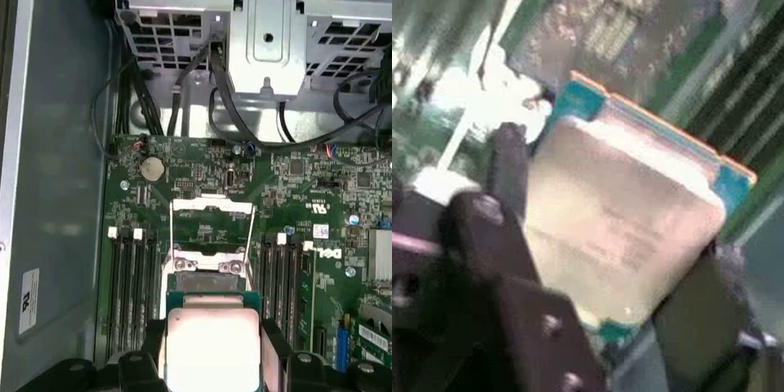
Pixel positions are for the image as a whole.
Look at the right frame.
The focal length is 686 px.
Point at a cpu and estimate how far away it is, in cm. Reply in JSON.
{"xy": [625, 212], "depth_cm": 14.2}
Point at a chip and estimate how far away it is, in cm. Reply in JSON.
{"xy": [618, 9], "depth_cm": 23.7}
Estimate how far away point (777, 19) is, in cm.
23.9
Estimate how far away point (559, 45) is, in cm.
24.4
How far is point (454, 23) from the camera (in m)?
0.240
